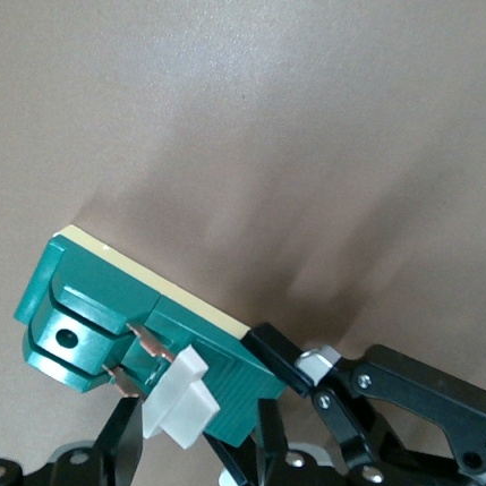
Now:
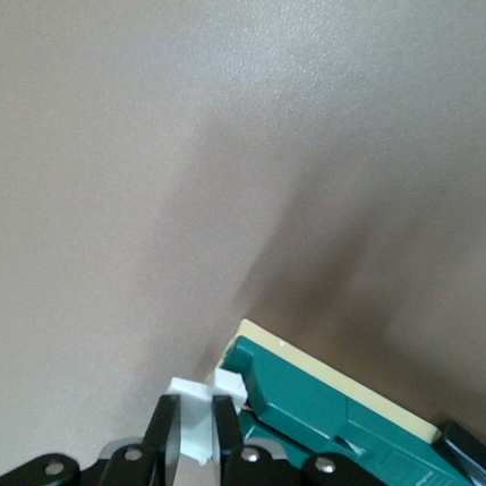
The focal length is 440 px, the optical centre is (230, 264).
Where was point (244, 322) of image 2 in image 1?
[69, 226]
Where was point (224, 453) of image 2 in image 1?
on the gripper
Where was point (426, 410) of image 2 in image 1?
[245, 315]
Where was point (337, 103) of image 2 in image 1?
[145, 7]
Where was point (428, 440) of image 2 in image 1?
[239, 337]
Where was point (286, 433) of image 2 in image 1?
[84, 316]
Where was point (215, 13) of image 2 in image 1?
out of view
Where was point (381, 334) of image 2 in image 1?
[200, 240]
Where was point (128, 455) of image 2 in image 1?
on the gripper
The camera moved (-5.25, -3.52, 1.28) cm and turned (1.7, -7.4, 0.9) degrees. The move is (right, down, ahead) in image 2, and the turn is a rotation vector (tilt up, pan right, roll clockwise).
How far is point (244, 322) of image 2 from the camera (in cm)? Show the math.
In image 1: (69, 226)
Lens distortion: small
Without the rotation = (69, 226) rotated by (-1.7, 7.4, -0.9) degrees = (131, 242)
Shift in x = 131 - 244 = -113 px
Pixels from centre = 131 - 230 = -99 px
Depth = (focal length * move right - pixels from centre * move ahead) / shift = (440 * (-5.25) - (-99) * 1.28) / (-113) = (-2310 - (-126.72)) / (-113) = -2183.28 / (-113) = 19.3 cm
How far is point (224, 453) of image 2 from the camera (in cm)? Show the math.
In image 1: it moves with the camera, so can't triangulate
Estimated depth: about 12.1 cm
